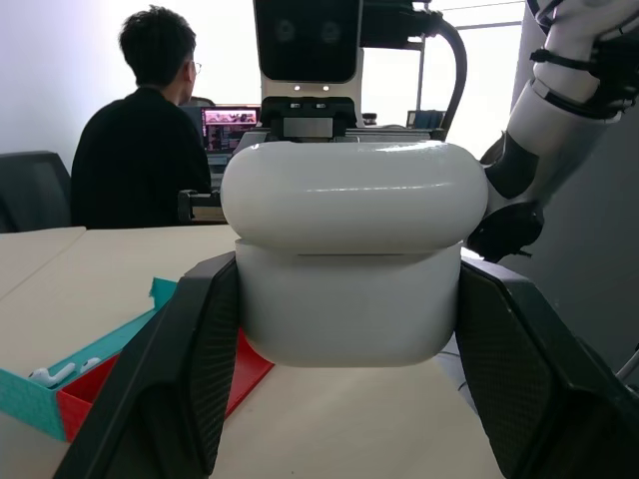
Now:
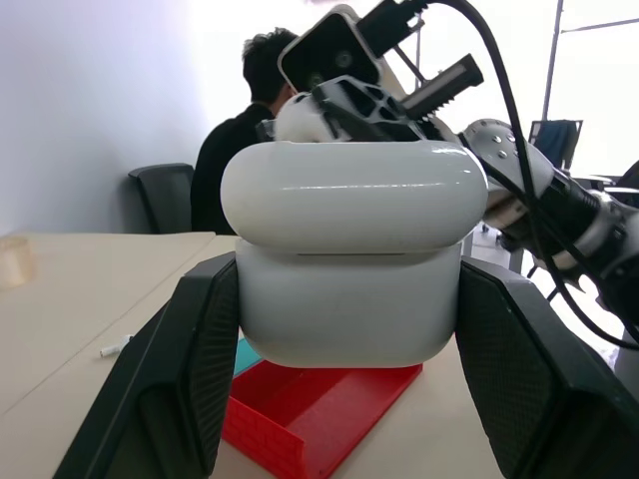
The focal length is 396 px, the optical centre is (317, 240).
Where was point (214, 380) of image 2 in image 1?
on the gripper
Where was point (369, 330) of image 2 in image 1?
moved
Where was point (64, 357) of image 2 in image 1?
out of view
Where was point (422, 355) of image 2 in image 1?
on the gripper
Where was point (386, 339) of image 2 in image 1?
moved
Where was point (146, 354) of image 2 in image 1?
on the gripper
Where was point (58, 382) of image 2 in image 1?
out of view
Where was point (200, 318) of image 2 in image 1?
on the gripper
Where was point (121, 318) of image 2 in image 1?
out of view
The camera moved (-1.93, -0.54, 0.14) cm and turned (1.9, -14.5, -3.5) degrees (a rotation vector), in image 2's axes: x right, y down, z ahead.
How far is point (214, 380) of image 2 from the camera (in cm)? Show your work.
In image 1: it moves with the camera, so can't triangulate
Depth ~ 7.0 cm
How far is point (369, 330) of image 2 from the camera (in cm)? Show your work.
In image 1: it moved, so can't triangulate
Depth ~ 8.7 cm
